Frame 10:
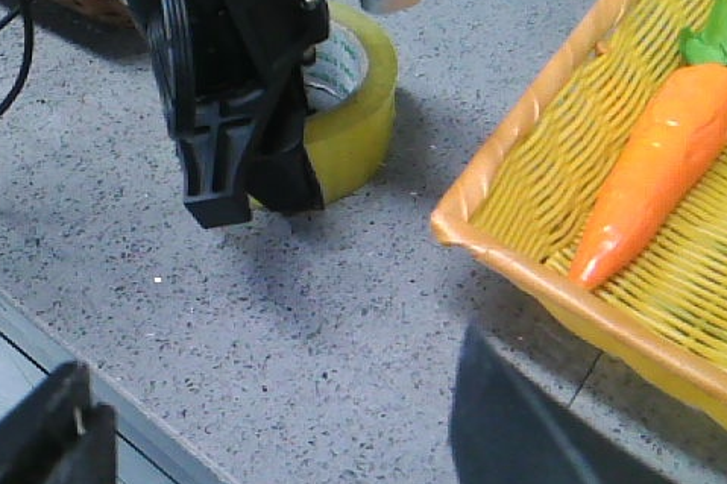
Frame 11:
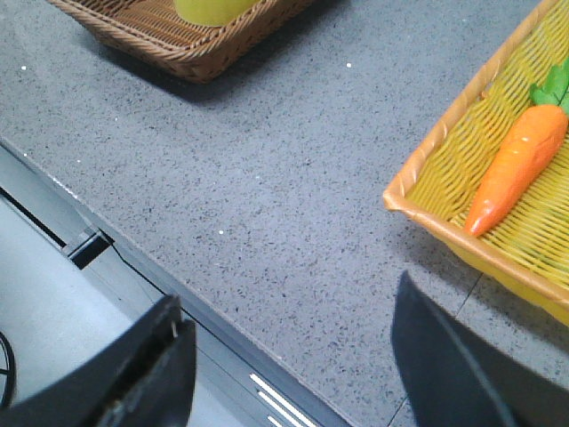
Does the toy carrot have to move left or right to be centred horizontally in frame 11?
left

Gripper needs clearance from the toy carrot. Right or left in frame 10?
left

